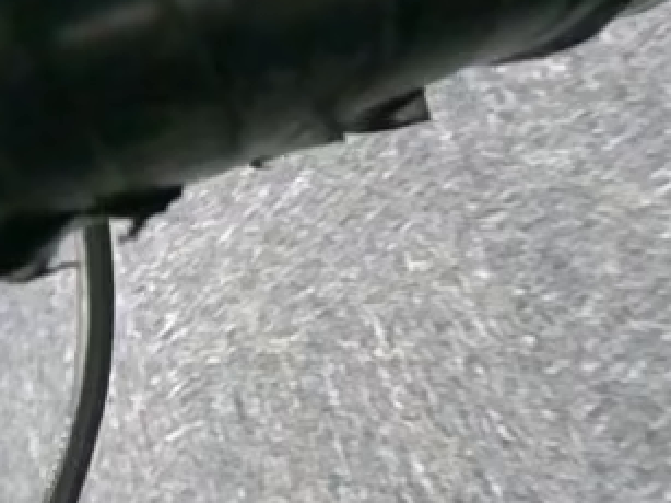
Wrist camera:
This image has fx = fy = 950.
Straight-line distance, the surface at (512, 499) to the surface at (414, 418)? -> 6.7cm
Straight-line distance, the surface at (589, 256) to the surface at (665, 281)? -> 3.5cm
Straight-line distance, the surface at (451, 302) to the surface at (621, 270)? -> 8.9cm
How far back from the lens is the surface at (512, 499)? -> 34.7cm
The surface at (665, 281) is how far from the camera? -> 30.8cm
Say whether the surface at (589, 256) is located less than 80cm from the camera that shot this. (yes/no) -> yes
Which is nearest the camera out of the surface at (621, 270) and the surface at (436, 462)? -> the surface at (621, 270)
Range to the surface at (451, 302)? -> 39.4cm
